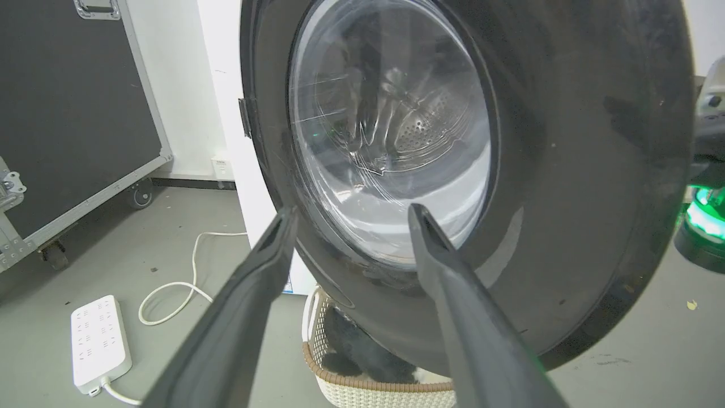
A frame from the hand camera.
range to point column 301, row 279 ... 64.6 cm.
nearer of point column 346, row 331 and point column 645, row 332 ... Point column 346, row 331.
point column 301, row 279 to point column 346, row 331 dist ... 17.7 cm.
